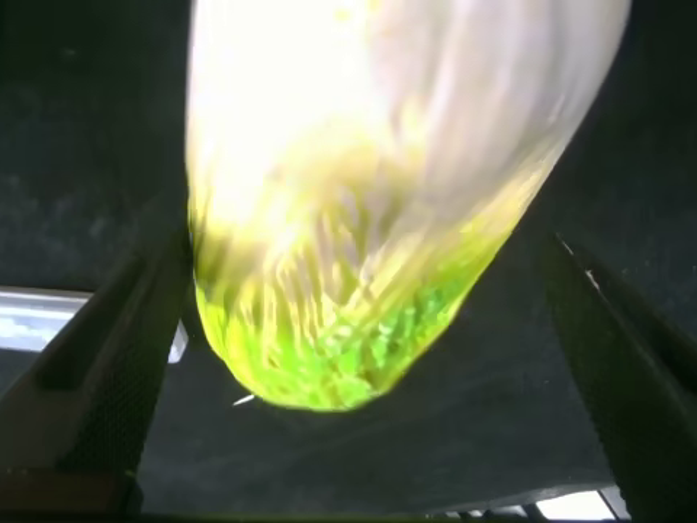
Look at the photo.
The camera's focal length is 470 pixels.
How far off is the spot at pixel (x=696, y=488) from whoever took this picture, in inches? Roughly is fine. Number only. 3
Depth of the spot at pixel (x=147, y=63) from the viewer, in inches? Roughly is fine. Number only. 6
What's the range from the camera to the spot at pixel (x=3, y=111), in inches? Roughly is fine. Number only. 6
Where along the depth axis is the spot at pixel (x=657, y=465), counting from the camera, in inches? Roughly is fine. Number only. 3
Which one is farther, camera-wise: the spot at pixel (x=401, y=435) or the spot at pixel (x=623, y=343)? spot at pixel (x=401, y=435)
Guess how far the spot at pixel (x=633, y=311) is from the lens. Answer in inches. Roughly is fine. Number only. 4
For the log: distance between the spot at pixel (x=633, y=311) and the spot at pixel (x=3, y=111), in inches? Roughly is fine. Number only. 8
